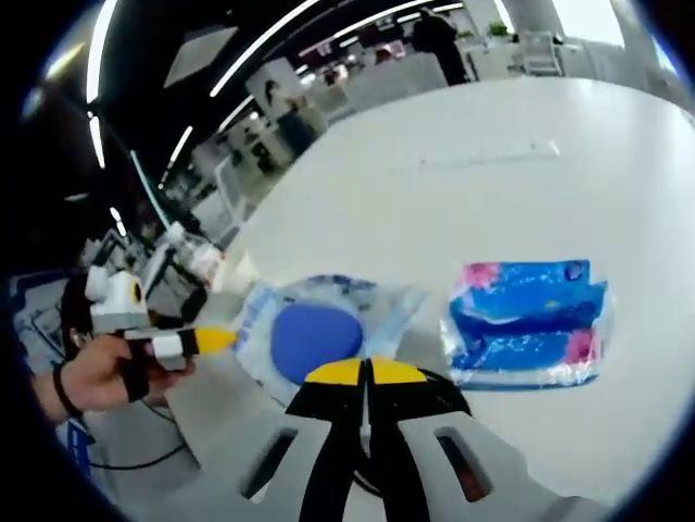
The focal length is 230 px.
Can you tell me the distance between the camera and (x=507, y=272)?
16.9 centimetres

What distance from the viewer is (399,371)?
0.088 metres

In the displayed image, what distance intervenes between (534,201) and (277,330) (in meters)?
0.304

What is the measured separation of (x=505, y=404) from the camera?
112 mm

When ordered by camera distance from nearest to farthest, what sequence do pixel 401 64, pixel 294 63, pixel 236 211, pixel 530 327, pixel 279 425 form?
pixel 279 425
pixel 530 327
pixel 401 64
pixel 236 211
pixel 294 63

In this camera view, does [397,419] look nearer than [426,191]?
Yes

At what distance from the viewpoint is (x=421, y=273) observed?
22.4 cm

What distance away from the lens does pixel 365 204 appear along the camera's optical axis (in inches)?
13.98

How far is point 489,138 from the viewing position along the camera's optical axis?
1.037ft

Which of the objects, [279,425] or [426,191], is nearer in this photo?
[279,425]

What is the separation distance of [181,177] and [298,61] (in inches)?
127.10

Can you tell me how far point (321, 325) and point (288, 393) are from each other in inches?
2.60

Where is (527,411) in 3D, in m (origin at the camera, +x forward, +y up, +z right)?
(0.099, -0.109, 0.118)

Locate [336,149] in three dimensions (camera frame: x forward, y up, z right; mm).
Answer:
(638, 316, -66)

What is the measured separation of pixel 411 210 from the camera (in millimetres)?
294

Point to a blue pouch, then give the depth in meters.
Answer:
(527,322), 0.124 meters

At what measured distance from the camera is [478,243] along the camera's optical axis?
21.1 centimetres

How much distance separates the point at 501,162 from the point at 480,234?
14.5 cm
